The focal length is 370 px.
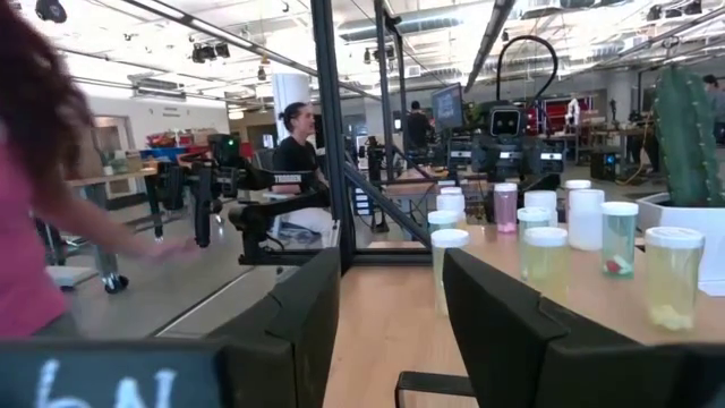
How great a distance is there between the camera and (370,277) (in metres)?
0.727

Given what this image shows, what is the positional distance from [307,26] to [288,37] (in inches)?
13.30

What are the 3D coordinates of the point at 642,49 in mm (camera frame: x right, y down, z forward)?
(3224, -1745, 4146)

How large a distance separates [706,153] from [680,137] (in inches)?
1.54

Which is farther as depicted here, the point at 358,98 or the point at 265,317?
the point at 358,98

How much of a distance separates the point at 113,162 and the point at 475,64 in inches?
148.09

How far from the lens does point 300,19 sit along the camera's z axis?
12.566 feet

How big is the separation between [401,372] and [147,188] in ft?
9.927

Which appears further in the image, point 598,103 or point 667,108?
point 598,103

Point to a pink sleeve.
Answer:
[28, 261]

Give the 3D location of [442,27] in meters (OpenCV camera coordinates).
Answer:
(0.949, -2.017, 4.228)

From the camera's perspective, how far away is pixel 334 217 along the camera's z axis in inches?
31.78

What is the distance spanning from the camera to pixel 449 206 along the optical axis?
414 mm

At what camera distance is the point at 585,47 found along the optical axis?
4.167 meters

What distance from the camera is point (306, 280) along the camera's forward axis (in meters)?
0.081

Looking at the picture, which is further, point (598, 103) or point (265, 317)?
point (598, 103)

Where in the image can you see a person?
(297, 136)

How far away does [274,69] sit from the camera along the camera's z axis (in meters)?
4.271

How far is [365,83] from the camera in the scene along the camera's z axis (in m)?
4.337
